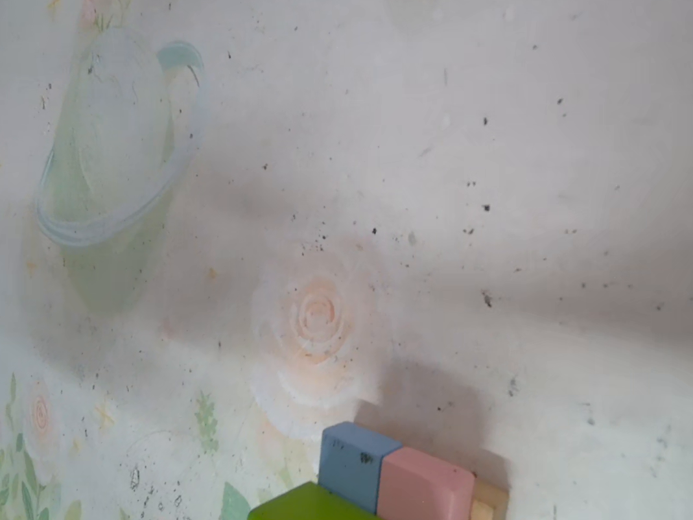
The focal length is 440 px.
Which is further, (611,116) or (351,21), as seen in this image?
(351,21)

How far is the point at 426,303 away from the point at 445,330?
0.043 ft

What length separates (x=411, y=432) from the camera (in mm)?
171

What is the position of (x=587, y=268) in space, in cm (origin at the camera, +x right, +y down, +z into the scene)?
(7.7, 0.3, 13.0)

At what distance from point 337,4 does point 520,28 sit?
0.091m

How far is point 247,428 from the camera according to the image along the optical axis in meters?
0.242

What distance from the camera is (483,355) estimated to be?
0.152 metres

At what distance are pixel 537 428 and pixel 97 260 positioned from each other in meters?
0.348

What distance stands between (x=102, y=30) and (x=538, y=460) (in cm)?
39.7

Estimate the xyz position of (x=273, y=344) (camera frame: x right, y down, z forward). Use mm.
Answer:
(-36, 42, 230)

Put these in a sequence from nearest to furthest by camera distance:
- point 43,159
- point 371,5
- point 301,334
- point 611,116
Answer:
point 611,116
point 371,5
point 301,334
point 43,159

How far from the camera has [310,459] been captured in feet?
0.685

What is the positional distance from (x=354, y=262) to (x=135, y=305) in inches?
7.92

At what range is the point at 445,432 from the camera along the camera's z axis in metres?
0.161

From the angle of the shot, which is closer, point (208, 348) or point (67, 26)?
point (208, 348)

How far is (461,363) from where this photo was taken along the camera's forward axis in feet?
0.517

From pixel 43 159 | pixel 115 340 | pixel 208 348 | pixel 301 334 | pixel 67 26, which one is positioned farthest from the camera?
pixel 43 159

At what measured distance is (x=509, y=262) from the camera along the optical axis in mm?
147

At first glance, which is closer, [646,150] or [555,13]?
[646,150]

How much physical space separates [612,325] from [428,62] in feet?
0.377

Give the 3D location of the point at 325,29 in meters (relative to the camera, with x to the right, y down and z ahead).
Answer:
(-0.007, -0.096, 0.213)

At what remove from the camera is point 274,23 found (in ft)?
0.780

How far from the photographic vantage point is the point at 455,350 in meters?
0.160
